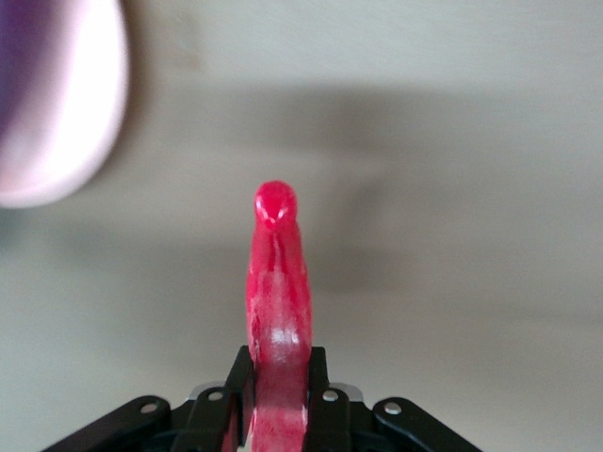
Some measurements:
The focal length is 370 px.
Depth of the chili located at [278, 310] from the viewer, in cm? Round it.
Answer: From where the picture was taken, the chili located at [278, 310] is about 14 cm away.
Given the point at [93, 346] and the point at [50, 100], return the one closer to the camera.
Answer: The point at [93, 346] and the point at [50, 100] differ in depth, and the closer of them is the point at [50, 100].
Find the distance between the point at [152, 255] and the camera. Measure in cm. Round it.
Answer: From the look of it, the point at [152, 255] is 26 cm from the camera.
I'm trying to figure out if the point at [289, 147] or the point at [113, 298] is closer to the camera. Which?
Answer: Of the point at [289, 147] and the point at [113, 298], the camera is closer to the point at [289, 147].
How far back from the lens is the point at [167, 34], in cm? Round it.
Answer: The camera sees the point at [167, 34] at a depth of 20 cm.
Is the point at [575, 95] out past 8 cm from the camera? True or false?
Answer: true
